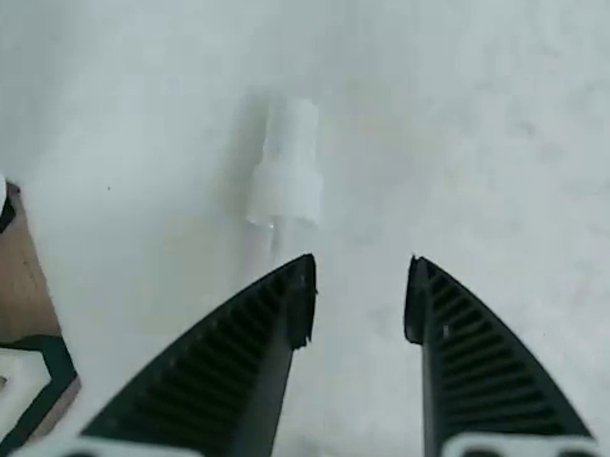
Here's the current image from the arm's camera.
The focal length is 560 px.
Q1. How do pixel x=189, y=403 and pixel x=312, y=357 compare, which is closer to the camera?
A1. Pixel x=189, y=403.

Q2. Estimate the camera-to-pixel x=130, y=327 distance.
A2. Roughly 191 mm.

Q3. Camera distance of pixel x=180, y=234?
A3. Roughly 194 mm.

